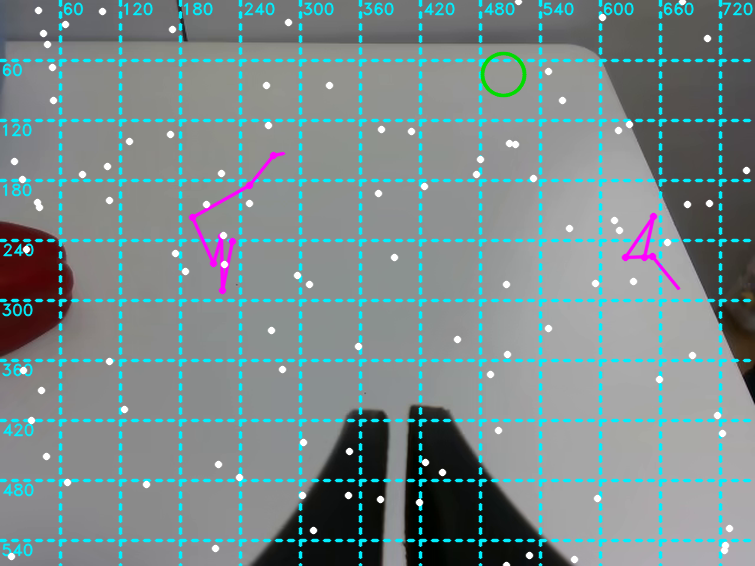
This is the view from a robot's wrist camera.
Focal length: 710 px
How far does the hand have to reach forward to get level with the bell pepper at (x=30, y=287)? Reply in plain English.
I'd say 29.9 centimeters.
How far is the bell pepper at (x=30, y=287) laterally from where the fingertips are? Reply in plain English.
Probably 21.0 centimeters to the left.
